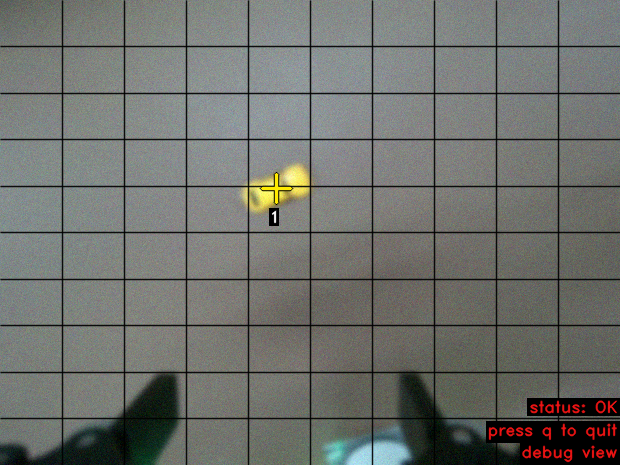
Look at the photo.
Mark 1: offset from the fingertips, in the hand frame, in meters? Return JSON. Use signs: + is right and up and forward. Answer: {"right_m": -0.044, "up_m": 0.099, "forward_m": 0.401}
